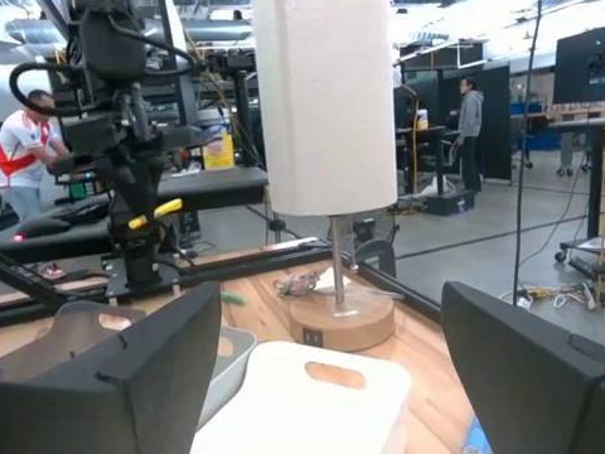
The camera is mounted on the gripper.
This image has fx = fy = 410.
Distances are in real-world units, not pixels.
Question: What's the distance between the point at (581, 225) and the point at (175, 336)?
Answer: around 429.3 centimeters

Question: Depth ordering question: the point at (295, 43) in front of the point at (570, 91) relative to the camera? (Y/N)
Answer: Y

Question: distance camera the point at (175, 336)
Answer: around 7.3 centimeters

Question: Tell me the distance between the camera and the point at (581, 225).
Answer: around 358.7 centimeters

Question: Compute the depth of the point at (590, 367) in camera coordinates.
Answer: around 6.3 centimeters

